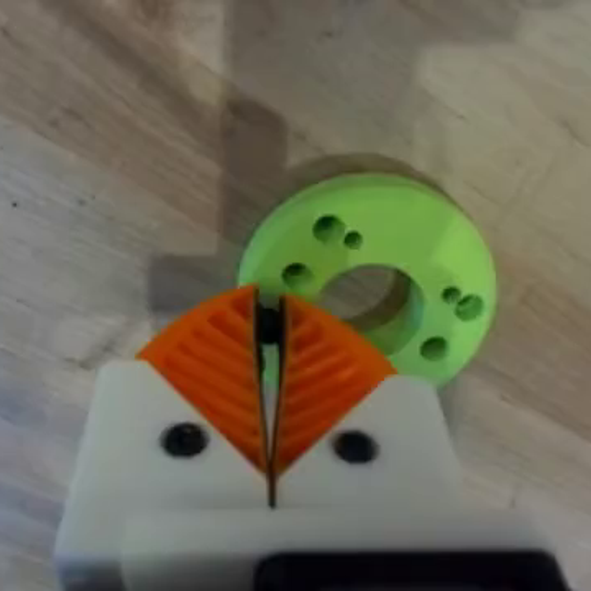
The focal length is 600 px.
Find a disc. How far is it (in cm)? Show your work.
Pixel: (417, 271)
Endpoints: (279, 205), (491, 320)
Apparent size = √((491 − 279)² + (320 − 205)²) = 241 px
Real size ≈ 8.1 cm
Distance = focal length × real size / apparent size = 600 × 8.1 / 241 = 20.2 cm
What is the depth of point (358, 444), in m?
0.11
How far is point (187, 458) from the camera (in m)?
0.11
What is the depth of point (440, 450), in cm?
11.1
